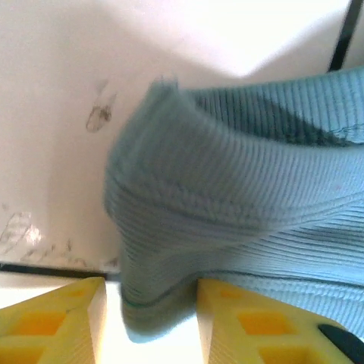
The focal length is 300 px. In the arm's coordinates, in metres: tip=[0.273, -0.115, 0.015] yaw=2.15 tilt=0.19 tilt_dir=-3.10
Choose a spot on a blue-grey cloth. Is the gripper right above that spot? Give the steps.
Blue-grey cloth: at (246, 213)
Going straight down, the gripper lands at: (150, 292)
Gap right in the picture ≈ 0.025 m
Gap up in the picture ≈ 0.029 m
Picture right, in the arm's axes = (cos(yaw), sin(yaw)) = (cos(2.15), sin(2.15)) = (-0.547, 0.837)
Picture up, in the arm's axes = (-sin(yaw), cos(yaw)) = (-0.837, -0.547)
Move = gap right × picture right + gap up × picture up = 0.025 × (-0.547, 0.837) + 0.029 × (-0.837, -0.547) = (-0.038, 0.005) m
Goal = tip + move = (0.273, -0.115) + (-0.038, 0.005) = (0.235, -0.110) m
Distance to move = √((-0.038)² + 0.005²) = 0.038 m
Lined up (within 0.02 m)? 0.038 ≥ 0.02, so no
